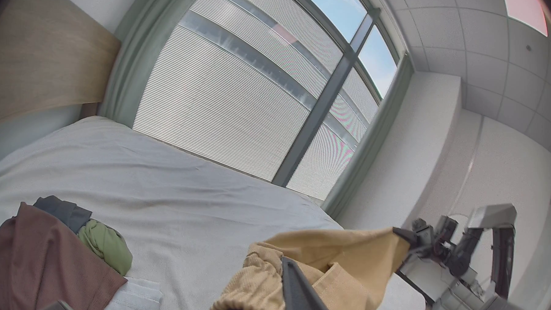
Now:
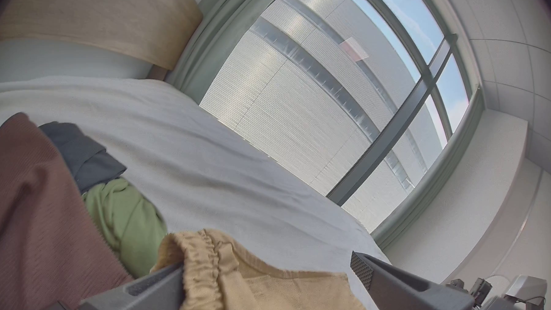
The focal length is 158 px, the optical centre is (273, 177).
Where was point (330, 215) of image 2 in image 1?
[268, 199]
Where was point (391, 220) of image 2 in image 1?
[338, 188]
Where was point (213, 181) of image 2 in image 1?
[151, 201]
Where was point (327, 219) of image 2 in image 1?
[264, 203]
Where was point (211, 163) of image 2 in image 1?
[148, 186]
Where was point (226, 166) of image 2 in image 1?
[162, 185]
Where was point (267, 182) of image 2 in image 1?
[201, 187]
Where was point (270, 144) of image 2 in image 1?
[206, 148]
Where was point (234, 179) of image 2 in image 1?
[168, 194]
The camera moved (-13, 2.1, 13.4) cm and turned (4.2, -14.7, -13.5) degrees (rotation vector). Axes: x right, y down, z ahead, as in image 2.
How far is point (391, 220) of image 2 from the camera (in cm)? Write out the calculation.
In image 1: (338, 188)
Lens distortion: too large to triangulate
Depth by eye ~ 142.9 cm
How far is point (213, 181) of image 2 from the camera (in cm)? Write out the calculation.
In image 1: (151, 201)
Lens distortion: too large to triangulate
Depth by eye ~ 34.9 cm
